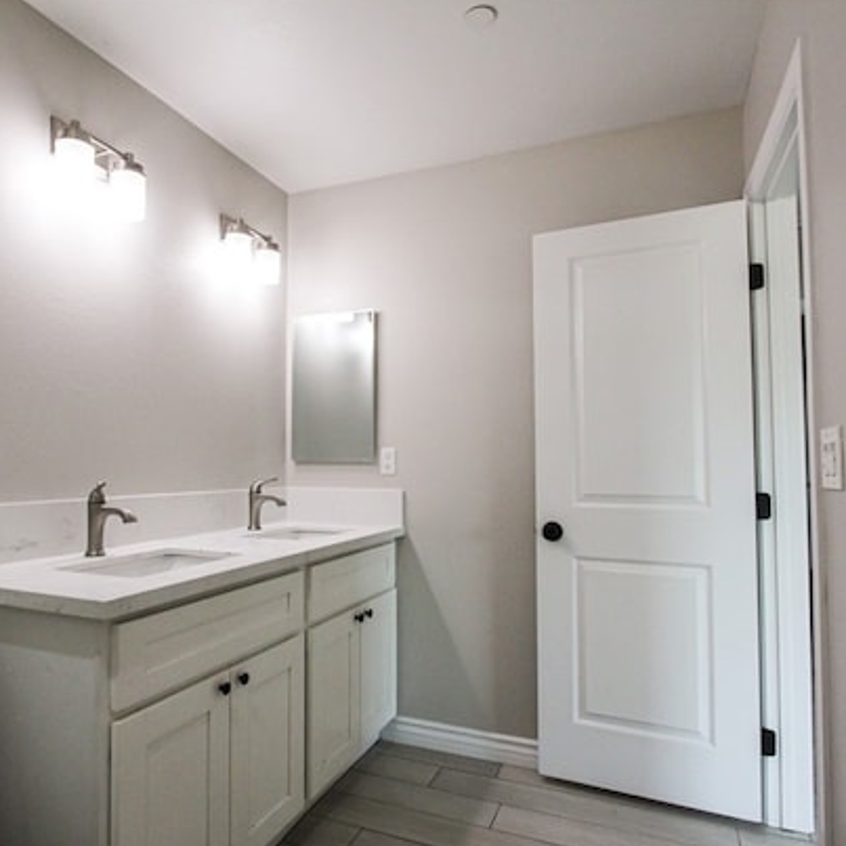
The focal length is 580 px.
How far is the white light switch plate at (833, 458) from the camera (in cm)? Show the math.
Opposite edges: (831, 426), (832, 491)
Actual span ≈ 12.8 cm
Apparent span = √((832 - 831)² + (491 - 426)²) = 65 px
Depth = focal length × actual span / apparent span = 580 × 12.8 / 65 = 114.2 cm
